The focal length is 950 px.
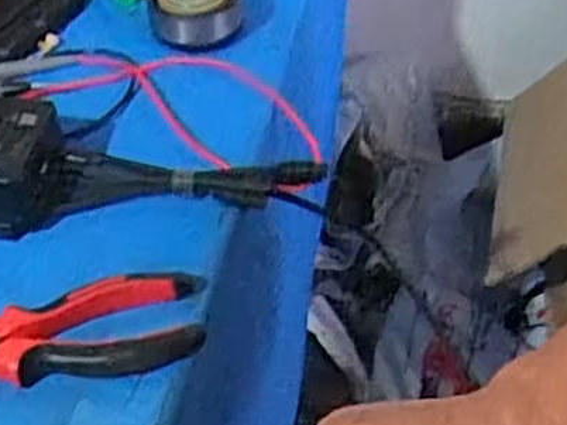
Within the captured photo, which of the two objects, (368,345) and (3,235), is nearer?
(3,235)

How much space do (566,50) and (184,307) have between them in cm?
78.9

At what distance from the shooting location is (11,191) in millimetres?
543

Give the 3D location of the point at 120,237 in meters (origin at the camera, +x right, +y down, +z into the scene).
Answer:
(-0.096, 0.015, 0.557)

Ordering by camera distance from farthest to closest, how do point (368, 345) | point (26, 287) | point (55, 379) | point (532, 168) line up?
1. point (368, 345)
2. point (532, 168)
3. point (26, 287)
4. point (55, 379)

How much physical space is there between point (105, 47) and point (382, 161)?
0.52m

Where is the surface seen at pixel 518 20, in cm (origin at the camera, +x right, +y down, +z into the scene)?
(26.8, -21.8, 109.3)

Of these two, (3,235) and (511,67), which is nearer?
(3,235)

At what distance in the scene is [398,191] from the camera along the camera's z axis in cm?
113.7

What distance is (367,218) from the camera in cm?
113.0

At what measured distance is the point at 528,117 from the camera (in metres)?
1.01

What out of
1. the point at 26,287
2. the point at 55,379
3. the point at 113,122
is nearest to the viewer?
the point at 55,379

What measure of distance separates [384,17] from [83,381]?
73.9 cm

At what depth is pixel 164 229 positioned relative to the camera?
56.3 cm

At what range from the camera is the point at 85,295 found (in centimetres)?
50.0

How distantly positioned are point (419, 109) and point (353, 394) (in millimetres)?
349

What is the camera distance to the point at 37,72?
0.66m

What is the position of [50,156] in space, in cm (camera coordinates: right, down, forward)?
(-13.7, -3.3, 55.8)

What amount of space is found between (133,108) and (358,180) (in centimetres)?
53.5

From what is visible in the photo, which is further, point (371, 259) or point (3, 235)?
point (371, 259)

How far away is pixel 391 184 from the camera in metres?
1.14

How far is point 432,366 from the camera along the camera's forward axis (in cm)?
112.9

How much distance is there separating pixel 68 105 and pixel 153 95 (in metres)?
0.06
